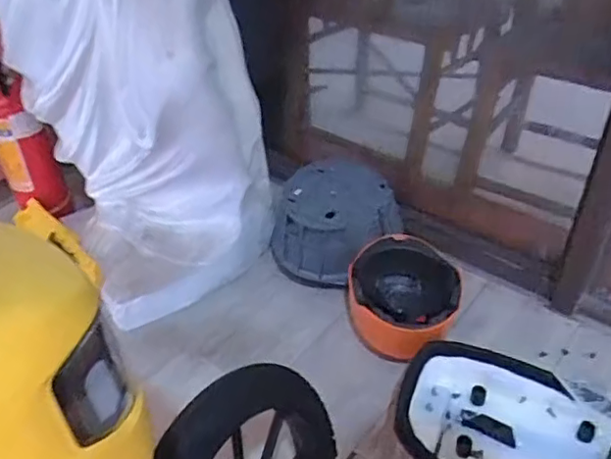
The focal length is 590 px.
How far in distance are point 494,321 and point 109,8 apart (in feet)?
3.17

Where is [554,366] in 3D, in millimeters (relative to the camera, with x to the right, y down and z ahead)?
(496, 273, 1204)

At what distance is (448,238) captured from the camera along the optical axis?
1.40 meters

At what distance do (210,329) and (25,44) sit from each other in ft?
2.06

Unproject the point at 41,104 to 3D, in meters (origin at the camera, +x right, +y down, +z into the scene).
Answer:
(-0.504, -0.239, 1.091)

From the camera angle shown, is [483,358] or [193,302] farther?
[193,302]

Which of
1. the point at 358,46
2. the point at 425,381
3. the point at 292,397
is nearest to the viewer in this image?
the point at 292,397

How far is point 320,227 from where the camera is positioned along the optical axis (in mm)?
1269

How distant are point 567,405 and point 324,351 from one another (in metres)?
0.45

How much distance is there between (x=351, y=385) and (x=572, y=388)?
403 mm

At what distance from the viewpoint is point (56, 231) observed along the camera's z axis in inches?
51.04

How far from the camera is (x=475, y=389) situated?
1.02 m

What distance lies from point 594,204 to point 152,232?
0.92 m

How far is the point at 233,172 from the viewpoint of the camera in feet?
3.98

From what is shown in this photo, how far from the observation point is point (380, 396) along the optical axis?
1.19 metres

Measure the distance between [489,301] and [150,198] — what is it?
776 mm

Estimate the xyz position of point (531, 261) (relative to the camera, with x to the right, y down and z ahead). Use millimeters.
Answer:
(519, 73, 1384)

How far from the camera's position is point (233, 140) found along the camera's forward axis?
45.05 inches

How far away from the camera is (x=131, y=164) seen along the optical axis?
119.5cm

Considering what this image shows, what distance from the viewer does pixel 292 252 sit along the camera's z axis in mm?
1311

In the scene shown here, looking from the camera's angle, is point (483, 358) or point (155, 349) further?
point (155, 349)

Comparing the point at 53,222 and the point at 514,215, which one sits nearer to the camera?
the point at 53,222

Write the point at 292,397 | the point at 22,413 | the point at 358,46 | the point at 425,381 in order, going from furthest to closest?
the point at 358,46
the point at 425,381
the point at 292,397
the point at 22,413
